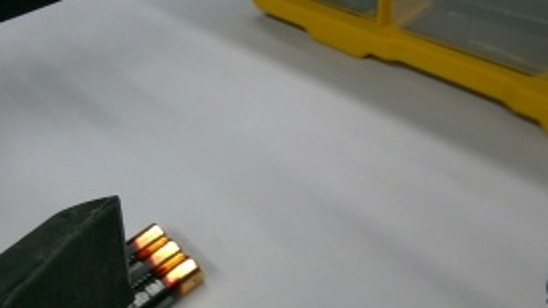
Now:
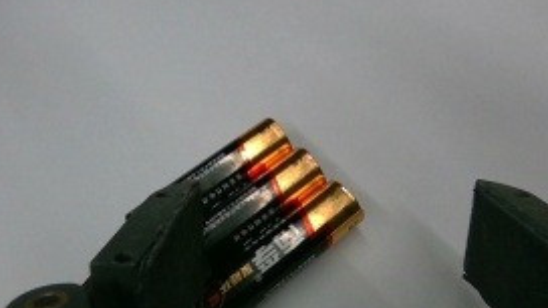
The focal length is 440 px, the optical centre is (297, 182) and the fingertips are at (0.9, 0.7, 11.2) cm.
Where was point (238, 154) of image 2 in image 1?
[134, 244]
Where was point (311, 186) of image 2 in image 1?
[174, 259]
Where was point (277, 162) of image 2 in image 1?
[155, 247]
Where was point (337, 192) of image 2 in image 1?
[187, 261]
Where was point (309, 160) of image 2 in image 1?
[174, 244]
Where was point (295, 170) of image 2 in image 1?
[165, 250]
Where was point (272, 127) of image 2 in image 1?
[155, 228]
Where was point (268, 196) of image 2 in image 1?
[148, 265]
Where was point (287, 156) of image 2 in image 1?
[162, 243]
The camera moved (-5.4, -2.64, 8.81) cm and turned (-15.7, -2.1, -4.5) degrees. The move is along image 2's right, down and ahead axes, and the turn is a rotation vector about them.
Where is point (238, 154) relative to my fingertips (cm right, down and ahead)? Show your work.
Match in image 1: (134, 244)
Lens distortion: small
Without the rotation = (134, 244) rotated by (15.7, 2.1, 4.5) degrees = (152, 110)
Disparity in x = 152 - 238 = -86 px
Pixels from centre = 152 - 297 = -145 px
Depth = (focal length × move right - pixels from centre × move ahead) / disparity = (440 × (-5.4) - (-145) × 8.81) / (-86) = (-2376 - (-1277.45)) / (-86) = -1098.55 / (-86) = 12.8 cm
Right of the camera = (x - centre x) × depth / focal length = (238 - 297) × 12.8 / 440 = -1.7 cm
Down from the camera = (y - centre y) × depth / focal length = (154 - 182) × 12.8 / 440 = -0.8 cm
From the fingertips = (right, down, depth) - fingertips = (-1.7, -0.8, 12.8) - (0.9, 0.7, 11.2) = (-2.6, -1.5, 1.6) cm
Is that point where the fingertips would close? no
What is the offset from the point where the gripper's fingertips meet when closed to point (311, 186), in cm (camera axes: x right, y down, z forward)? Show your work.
Match in image 1: (174, 259)
Lens distortion: small
Without the rotation = (174, 259) rotated by (15.7, 2.1, 4.5) degrees = (191, 128)
Disparity in x = 191 - 311 = -120 px
Pixels from centre = 191 - 297 = -106 px
Depth = (focal length × move right - pixels from centre × move ahead) / disparity = (440 × (-5.4) - (-106) × 8.81) / (-120) = (-2376 - (-933.86)) / (-120) = -1442.14 / (-120) = 12.0 cm
Right of the camera = (x - centre x) × depth / focal length = (311 - 297) × 12.0 / 440 = 0.4 cm
Down from the camera = (y - centre y) × depth / focal length = (186 - 182) × 12.0 / 440 = 0.1 cm
From the fingertips = (right, down, depth) - fingertips = (0.4, 0.1, 12.0) - (0.9, 0.7, 11.2) = (-0.5, -0.6, 0.8) cm
Is that point where the fingertips would close? maybe
